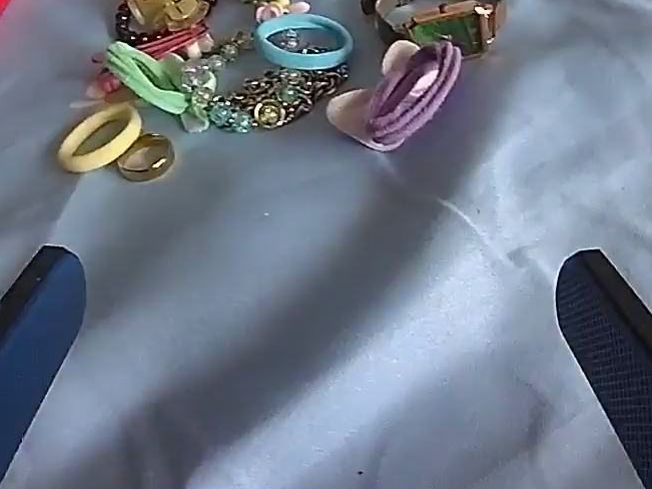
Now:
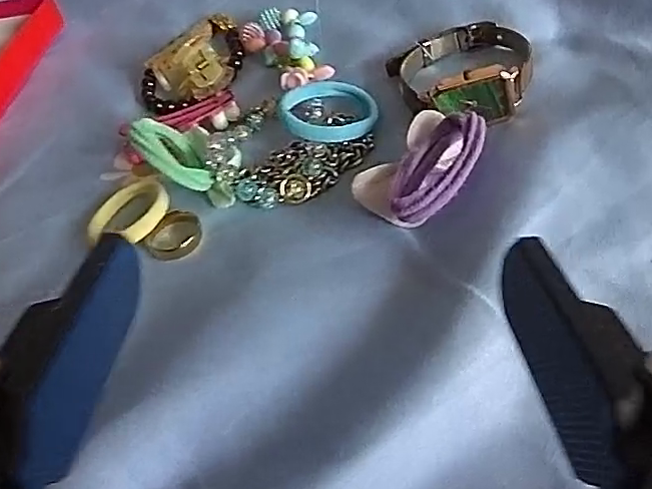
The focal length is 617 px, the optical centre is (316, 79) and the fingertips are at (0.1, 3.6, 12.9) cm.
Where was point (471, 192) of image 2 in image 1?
[446, 117]
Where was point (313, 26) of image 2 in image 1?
out of view
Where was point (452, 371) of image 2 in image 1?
[427, 286]
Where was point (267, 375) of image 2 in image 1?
[240, 291]
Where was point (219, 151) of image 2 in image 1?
[195, 75]
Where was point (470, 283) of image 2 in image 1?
[445, 199]
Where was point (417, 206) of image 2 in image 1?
[392, 128]
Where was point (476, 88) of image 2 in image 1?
[450, 23]
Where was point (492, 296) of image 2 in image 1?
[466, 212]
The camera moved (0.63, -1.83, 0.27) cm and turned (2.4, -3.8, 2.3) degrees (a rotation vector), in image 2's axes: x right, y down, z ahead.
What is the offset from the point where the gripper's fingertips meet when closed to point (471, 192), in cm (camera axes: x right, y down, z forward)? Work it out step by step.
In image 1: (446, 117)
Lens distortion: too large to triangulate
Estimated depth: about 20.5 cm
Right of the camera: about 5.3 cm
Down from the camera: about 3.9 cm
From the fingertips = (right, down, depth) - fingertips = (5.3, 3.9, 20.5) - (0.1, 3.6, 12.9) = (5.2, 0.3, 7.6) cm
Would closing now pinch that exact spot? no
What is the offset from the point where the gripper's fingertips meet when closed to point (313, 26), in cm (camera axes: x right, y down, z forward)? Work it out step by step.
In image 1: out of view, so can't triangulate
Estimated depth: about 32.3 cm
Right of the camera = (x - centre x) * depth / focal length = (313 - 316) * 32.3 / 617 = -0.2 cm
Down from the camera = (y - centre y) * depth / focal length = (26 - 79) * 32.3 / 617 = -2.8 cm
From the fingertips = (right, down, depth) - fingertips = (-0.2, -2.8, 32.3) - (0.1, 3.6, 12.9) = (-0.3, -6.4, 19.4) cm
Would closing now pinch that exact spot? no
